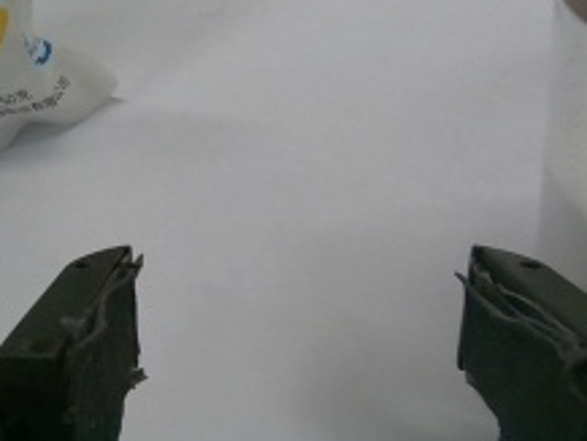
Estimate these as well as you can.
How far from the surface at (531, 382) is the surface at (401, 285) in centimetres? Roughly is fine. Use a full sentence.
The straight-line distance between the surface at (401, 285) and the surface at (531, 382) is 8 cm.

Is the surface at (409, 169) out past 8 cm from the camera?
Yes.

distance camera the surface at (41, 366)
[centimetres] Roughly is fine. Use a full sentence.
As far as I can tell, the surface at (41, 366) is 7 cm from the camera.

